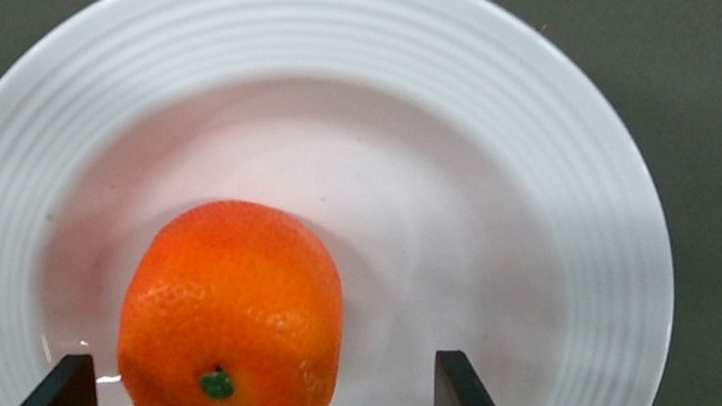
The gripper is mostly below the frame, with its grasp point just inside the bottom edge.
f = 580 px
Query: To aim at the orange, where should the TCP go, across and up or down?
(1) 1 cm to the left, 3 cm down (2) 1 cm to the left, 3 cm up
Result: 2
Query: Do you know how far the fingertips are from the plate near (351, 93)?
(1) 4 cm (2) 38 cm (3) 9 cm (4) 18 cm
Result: 3
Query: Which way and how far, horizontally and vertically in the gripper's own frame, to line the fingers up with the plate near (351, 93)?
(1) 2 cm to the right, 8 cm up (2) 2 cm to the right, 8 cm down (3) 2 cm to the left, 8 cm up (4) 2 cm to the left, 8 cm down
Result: 1
